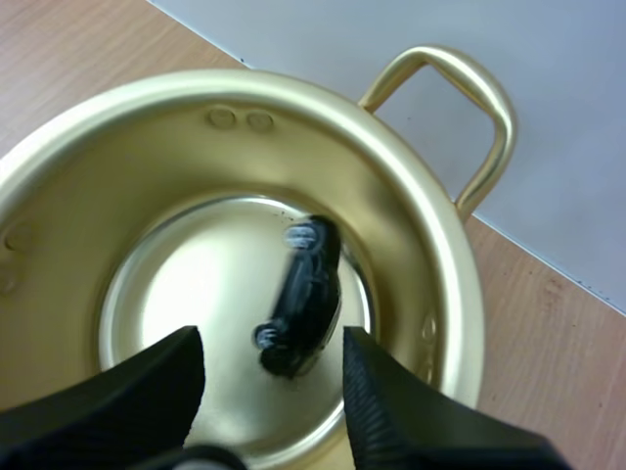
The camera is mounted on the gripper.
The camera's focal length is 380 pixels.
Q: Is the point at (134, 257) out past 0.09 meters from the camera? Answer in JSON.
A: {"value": true}
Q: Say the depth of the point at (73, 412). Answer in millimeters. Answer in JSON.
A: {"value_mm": 71}
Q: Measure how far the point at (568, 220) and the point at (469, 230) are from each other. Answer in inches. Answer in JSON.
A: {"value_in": 1.8}
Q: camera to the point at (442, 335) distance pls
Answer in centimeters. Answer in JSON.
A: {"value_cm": 10.9}
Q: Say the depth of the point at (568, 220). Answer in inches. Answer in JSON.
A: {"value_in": 6.3}
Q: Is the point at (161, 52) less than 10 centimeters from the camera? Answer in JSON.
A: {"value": false}
